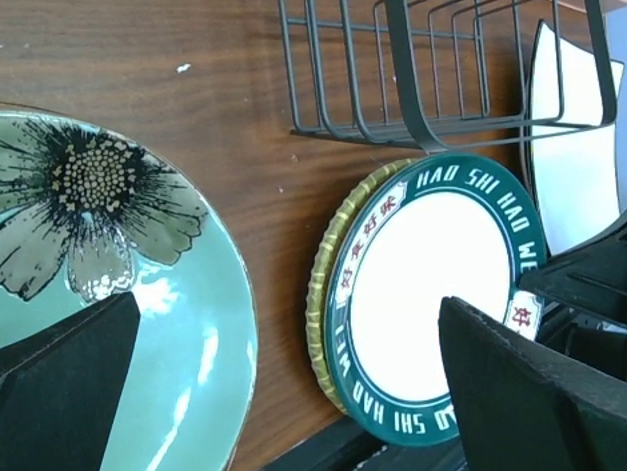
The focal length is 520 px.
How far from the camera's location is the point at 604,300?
1.242 feet

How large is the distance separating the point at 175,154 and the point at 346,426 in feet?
0.695

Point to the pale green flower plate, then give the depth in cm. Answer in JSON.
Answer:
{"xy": [79, 252], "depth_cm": 20.9}

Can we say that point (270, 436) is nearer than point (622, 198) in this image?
Yes

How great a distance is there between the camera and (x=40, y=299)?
201 mm

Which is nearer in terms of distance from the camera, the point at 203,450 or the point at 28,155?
the point at 28,155

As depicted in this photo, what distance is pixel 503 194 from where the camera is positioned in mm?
374

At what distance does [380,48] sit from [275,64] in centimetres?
9.8

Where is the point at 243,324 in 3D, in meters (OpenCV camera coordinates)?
(-0.033, 0.042, 0.249)

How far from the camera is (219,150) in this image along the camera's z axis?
0.279 m

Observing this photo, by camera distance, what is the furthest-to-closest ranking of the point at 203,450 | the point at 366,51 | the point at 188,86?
the point at 366,51 > the point at 188,86 > the point at 203,450

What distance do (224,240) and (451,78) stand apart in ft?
0.920

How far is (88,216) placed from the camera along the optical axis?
210 mm

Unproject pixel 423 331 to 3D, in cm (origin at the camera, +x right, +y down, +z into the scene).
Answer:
(7.8, 6.8, 37.0)

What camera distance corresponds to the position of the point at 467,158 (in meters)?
0.342

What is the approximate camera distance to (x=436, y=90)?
0.411 metres

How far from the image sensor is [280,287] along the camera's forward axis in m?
0.310

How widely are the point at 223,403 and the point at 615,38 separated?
0.755 metres
